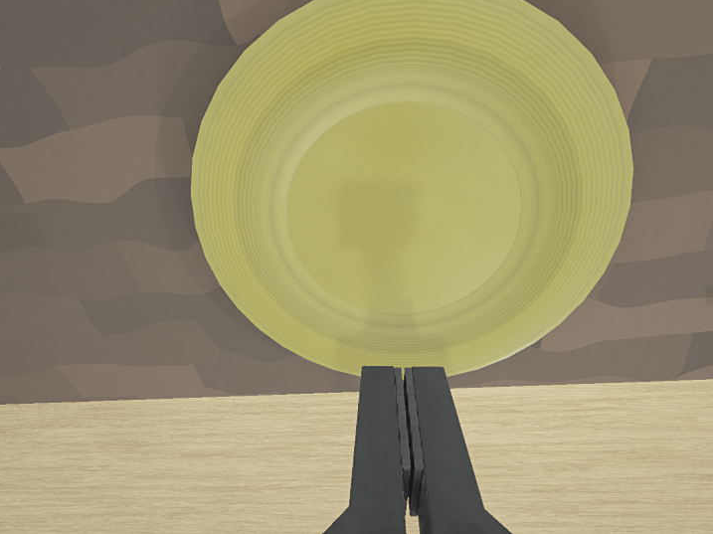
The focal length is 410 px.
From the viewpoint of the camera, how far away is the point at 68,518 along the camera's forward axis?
1.78m

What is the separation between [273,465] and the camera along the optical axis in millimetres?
1456

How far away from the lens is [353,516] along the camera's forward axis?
77mm

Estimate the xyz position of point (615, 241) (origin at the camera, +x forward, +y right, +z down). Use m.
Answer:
(0.197, 0.124, -0.012)

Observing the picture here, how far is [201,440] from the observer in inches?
55.18

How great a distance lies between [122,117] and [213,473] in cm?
161.1

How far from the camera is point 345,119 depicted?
186 millimetres

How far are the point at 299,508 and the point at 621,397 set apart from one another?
47.68 inches

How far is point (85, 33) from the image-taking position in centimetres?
17.7

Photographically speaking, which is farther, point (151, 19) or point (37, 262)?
point (37, 262)

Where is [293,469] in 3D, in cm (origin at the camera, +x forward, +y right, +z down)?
(146.0, -22.3, 72.2)

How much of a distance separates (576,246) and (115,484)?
6.396 ft

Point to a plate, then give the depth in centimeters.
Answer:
(412, 180), 19.9 centimeters

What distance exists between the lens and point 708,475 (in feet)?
4.31

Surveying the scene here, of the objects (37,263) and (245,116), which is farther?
(37,263)

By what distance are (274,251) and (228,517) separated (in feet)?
6.08

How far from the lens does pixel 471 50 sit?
0.16m

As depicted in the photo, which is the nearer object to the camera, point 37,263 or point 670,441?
point 37,263
